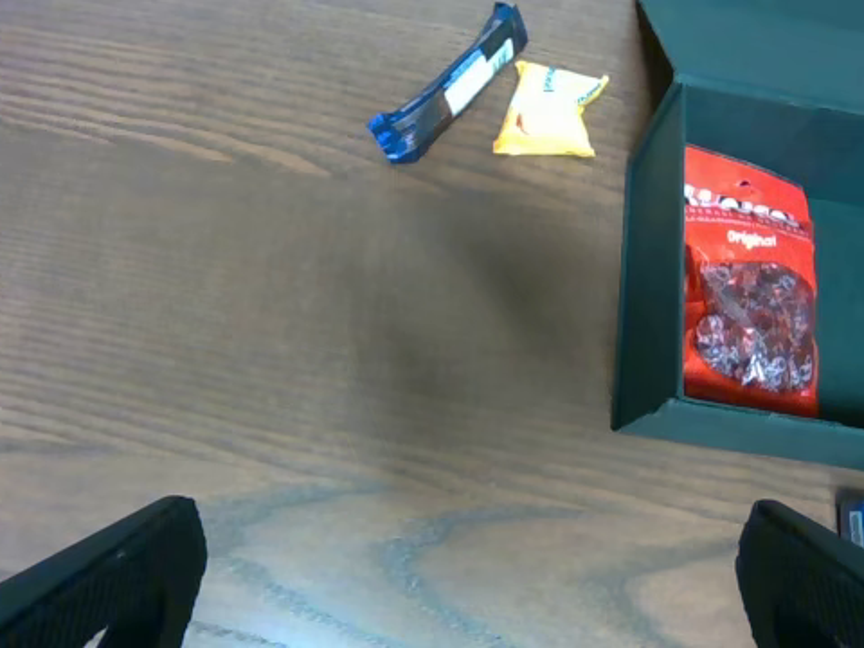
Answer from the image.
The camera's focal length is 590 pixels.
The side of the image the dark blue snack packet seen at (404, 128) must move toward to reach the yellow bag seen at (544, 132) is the right.
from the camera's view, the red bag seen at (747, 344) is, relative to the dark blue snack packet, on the right.
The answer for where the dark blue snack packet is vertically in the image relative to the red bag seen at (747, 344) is up.
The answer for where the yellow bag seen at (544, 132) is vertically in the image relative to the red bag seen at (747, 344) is up.
